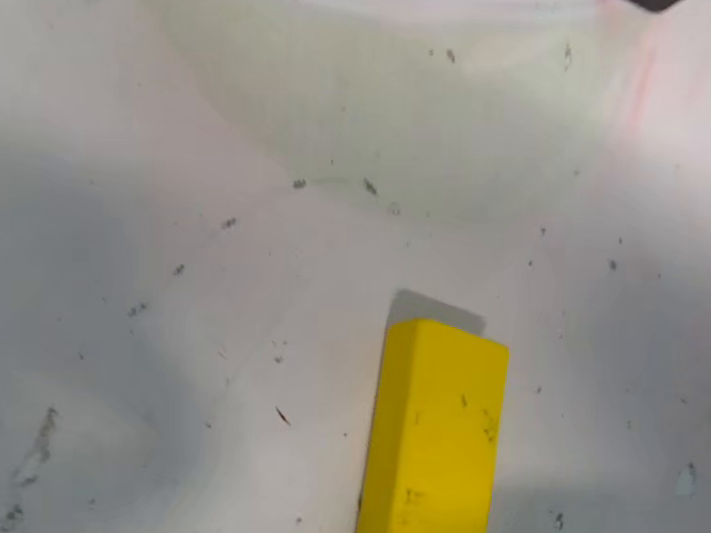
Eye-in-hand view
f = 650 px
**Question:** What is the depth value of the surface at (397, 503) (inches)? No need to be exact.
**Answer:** It's about 6in away.

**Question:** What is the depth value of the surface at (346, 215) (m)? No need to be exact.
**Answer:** 0.17m, roughly.

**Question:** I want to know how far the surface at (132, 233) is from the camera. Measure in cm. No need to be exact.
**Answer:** 14cm or so.

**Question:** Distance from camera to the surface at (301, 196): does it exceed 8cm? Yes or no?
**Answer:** yes

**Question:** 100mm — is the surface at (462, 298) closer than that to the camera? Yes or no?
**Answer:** no

